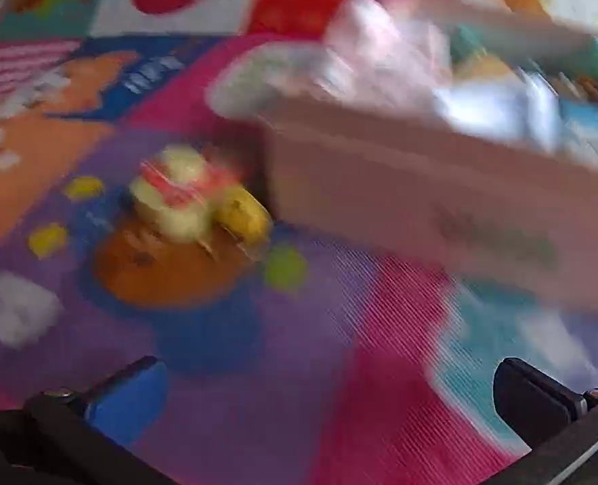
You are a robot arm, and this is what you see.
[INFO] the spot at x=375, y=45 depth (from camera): 20.2 centimeters
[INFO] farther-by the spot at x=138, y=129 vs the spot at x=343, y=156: 12.3 centimeters
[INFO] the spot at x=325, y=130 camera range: 19.2 centimeters
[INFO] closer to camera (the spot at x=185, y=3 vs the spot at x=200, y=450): The spot at x=200, y=450
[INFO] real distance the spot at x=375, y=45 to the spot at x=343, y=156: 5.3 centimeters
